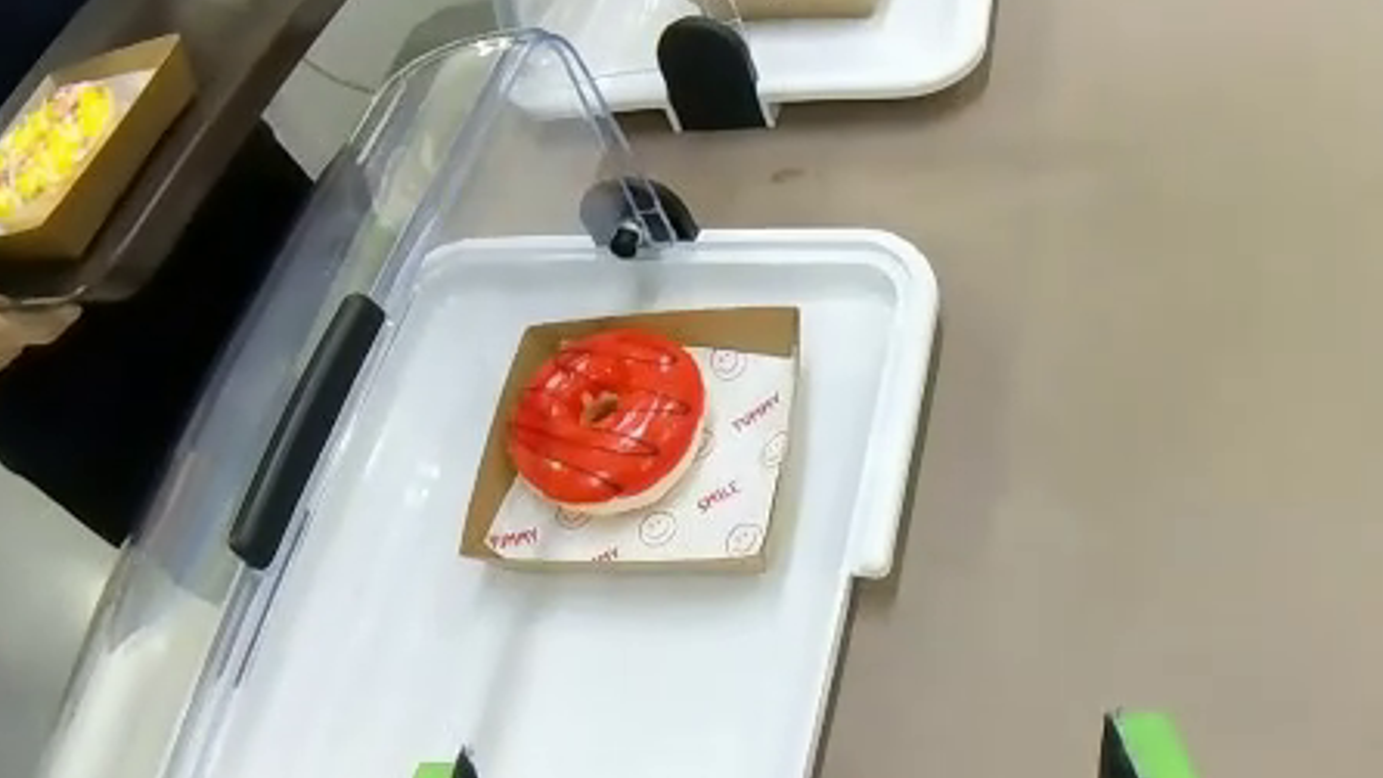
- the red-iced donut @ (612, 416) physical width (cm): 8.5
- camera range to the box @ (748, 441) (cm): 50.3
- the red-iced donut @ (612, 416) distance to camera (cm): 49.8
